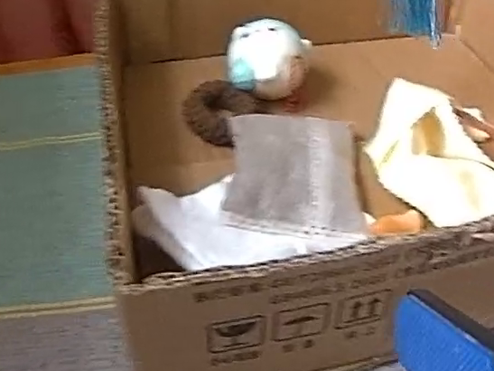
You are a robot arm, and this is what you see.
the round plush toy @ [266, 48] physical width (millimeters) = 46
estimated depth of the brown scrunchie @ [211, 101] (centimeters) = 38.5
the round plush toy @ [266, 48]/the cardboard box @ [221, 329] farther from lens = round plush toy
